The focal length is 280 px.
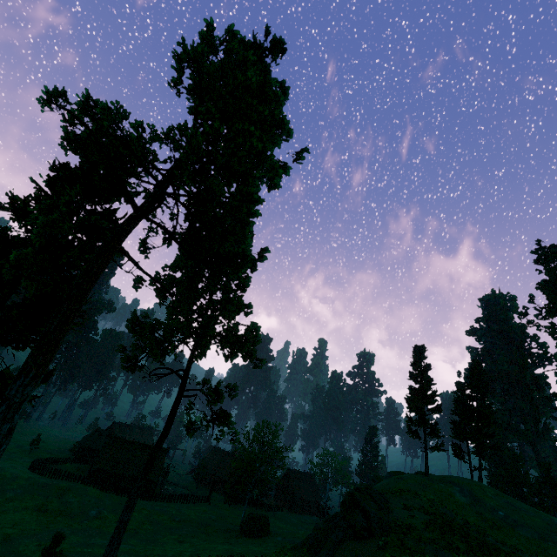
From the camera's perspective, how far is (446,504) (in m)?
28.5

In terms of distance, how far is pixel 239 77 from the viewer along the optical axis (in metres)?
17.3

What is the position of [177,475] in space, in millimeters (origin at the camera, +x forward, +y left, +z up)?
(70750, 25757, -50078)

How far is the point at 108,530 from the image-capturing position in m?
33.6

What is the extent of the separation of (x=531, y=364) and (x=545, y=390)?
6.49 m

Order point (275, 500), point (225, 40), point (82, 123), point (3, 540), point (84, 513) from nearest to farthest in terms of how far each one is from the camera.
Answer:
point (82, 123)
point (225, 40)
point (3, 540)
point (84, 513)
point (275, 500)

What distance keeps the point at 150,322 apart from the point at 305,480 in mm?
71930

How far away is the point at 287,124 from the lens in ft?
65.3

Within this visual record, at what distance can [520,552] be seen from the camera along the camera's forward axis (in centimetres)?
2373

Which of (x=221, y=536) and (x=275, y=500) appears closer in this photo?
(x=221, y=536)

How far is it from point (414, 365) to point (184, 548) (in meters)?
35.6

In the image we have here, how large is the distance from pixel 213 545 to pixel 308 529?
32930 millimetres

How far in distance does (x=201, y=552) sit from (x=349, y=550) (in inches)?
710

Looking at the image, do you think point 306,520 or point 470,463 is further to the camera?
point 306,520

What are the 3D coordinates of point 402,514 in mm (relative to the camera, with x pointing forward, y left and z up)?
(23547, -10486, -19978)

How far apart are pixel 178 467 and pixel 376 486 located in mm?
67223

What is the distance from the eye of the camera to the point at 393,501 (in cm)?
2803

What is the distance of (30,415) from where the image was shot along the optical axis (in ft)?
228

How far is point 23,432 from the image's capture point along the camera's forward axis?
221ft

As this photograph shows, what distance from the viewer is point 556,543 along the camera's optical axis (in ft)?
83.9

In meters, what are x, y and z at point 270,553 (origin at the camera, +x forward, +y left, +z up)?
(28.75, 0.85, -28.44)

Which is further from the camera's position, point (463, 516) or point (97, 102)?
point (463, 516)

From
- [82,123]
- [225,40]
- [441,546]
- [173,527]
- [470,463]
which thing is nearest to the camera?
[82,123]
